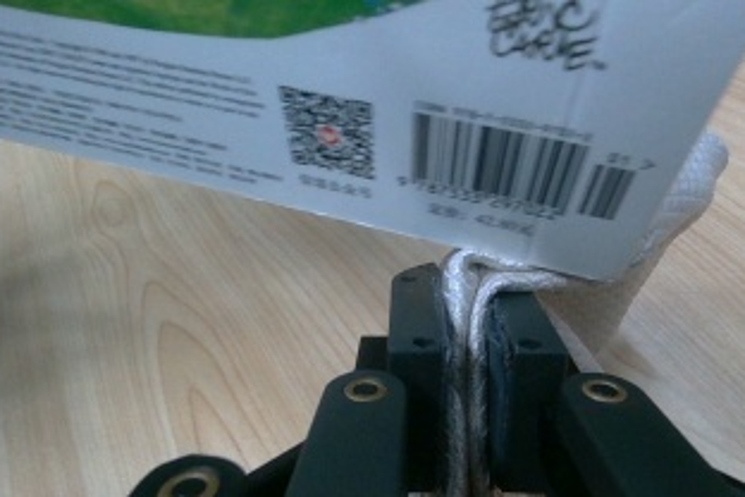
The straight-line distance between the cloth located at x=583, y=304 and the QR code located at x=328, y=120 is 6.6 cm.
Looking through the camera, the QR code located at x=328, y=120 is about 7.9 cm away.
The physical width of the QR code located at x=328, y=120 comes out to 1.4 cm.
